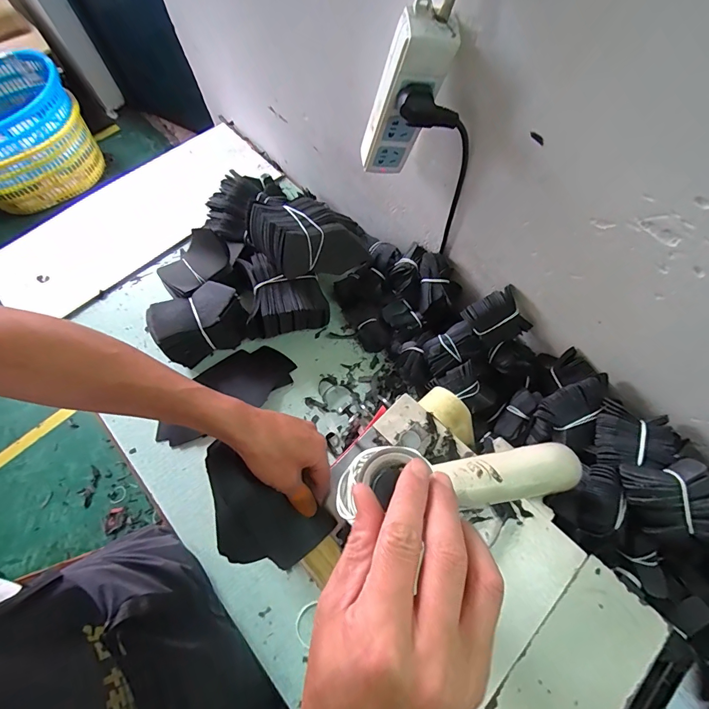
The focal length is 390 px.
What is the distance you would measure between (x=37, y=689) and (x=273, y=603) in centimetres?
29.3

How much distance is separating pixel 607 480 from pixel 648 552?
0.345 feet

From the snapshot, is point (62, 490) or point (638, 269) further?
point (62, 490)

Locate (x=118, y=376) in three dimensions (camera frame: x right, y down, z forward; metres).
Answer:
(-0.191, 0.018, 0.312)

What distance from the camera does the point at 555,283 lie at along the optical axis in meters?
0.452

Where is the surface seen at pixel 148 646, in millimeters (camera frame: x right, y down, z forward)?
(-190, 270, 356)

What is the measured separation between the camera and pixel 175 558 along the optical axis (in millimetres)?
472

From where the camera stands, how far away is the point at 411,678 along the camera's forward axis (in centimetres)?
15.9

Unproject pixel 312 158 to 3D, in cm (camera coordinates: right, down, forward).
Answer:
(-7.6, -35.1, 69.0)

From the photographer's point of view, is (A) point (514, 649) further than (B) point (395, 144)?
No

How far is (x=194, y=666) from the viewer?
38.4 centimetres

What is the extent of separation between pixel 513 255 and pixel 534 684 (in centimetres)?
44.5

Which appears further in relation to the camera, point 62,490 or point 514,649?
point 62,490

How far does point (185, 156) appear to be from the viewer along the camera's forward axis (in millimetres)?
811

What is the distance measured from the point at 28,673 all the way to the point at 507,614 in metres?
0.383

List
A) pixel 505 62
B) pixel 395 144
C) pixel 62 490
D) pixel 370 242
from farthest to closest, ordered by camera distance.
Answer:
pixel 62 490, pixel 370 242, pixel 395 144, pixel 505 62

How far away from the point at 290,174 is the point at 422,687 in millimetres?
810

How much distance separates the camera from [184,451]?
0.579 metres

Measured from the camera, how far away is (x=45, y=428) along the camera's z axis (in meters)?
1.282

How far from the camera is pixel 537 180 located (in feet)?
1.254

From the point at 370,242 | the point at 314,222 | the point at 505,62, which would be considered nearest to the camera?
the point at 505,62

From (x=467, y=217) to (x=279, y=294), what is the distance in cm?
29.7

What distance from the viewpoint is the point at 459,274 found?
58.4 cm
